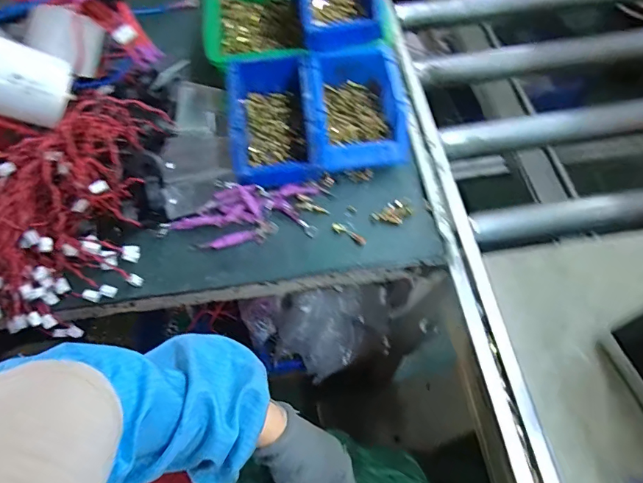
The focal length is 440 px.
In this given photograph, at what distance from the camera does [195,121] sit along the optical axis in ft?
2.033

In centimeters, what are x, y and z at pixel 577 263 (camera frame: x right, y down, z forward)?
(30.2, 2.6, 51.4)

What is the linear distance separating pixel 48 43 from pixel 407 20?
56.4 cm

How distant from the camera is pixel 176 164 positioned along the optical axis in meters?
0.542

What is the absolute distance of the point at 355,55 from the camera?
572 millimetres

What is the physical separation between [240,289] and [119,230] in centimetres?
15.8

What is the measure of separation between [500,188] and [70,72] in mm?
796

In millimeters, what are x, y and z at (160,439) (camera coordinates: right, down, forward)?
(-127, 155, 343)

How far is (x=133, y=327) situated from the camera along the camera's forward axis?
2.663 ft

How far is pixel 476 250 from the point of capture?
0.512m

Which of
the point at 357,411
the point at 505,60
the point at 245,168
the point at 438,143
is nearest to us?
the point at 245,168

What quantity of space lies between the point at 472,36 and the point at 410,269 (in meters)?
0.799

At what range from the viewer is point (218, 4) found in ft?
2.120

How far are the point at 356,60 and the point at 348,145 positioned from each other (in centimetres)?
12.4

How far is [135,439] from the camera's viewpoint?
326mm

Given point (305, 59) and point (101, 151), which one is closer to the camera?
point (101, 151)

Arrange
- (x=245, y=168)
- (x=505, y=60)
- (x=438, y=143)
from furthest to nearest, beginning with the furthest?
1. (x=505, y=60)
2. (x=438, y=143)
3. (x=245, y=168)

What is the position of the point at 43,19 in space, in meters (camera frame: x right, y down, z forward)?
(-0.332, -0.265, 0.521)

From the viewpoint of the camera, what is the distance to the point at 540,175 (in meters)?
0.830

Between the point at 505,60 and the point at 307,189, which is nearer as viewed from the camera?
the point at 307,189

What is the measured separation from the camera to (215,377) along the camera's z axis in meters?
0.386

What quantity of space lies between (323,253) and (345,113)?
0.656ft

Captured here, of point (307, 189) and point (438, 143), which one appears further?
point (438, 143)
